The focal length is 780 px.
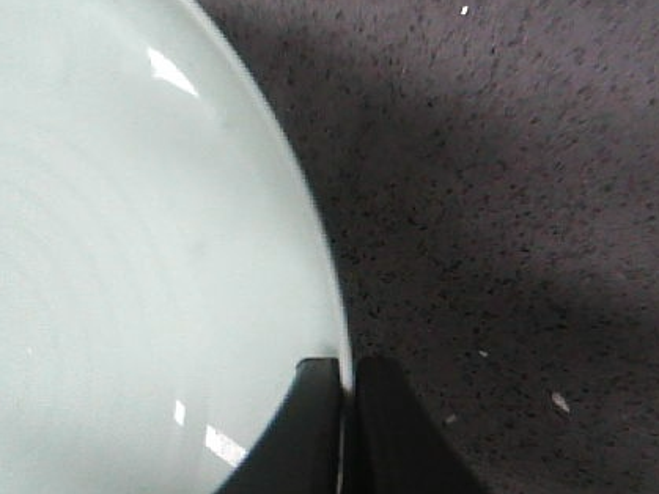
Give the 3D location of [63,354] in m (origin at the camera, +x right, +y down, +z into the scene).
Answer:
(-0.053, 0.021, 0.157)

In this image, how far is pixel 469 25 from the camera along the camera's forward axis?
292 mm

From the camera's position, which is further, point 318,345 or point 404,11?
point 404,11

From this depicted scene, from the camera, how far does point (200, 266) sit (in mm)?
150

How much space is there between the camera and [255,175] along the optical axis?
138 mm

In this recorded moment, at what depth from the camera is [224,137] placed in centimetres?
14.2

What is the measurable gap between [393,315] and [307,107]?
0.271 ft

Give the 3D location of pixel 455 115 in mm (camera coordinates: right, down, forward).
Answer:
(47, -50, 288)

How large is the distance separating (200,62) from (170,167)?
0.081ft

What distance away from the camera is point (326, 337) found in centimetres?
13.6

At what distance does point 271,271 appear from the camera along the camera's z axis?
141 millimetres

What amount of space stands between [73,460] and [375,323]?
0.144 m

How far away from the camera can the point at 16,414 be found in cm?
15.8

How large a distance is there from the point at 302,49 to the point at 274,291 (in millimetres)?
166

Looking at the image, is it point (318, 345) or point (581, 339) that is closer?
point (318, 345)

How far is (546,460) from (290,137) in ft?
0.485

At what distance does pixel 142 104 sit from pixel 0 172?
1.34 inches

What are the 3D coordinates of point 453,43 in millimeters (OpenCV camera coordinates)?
(47, -78, 290)

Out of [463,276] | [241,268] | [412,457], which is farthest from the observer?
[463,276]

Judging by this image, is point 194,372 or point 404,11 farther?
point 404,11

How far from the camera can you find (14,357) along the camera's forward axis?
0.528 feet

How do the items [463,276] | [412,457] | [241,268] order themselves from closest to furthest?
1. [412,457]
2. [241,268]
3. [463,276]

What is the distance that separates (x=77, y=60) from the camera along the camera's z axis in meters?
0.156
